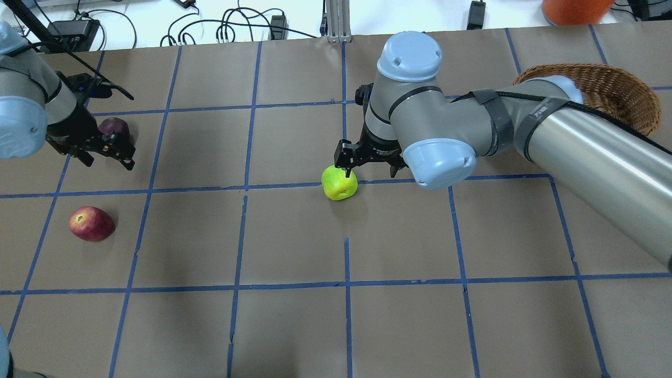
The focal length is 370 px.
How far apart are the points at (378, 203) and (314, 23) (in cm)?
70.7
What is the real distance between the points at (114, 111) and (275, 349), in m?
0.780
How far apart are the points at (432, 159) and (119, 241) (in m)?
0.776
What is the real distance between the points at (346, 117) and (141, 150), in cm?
53.8
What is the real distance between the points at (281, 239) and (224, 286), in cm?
15.9
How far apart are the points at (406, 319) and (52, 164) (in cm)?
96.3
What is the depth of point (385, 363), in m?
0.717
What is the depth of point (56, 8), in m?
1.312
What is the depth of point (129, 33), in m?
1.244
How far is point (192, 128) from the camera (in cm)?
97.6
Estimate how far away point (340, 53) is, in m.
1.047
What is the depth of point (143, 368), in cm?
74.2
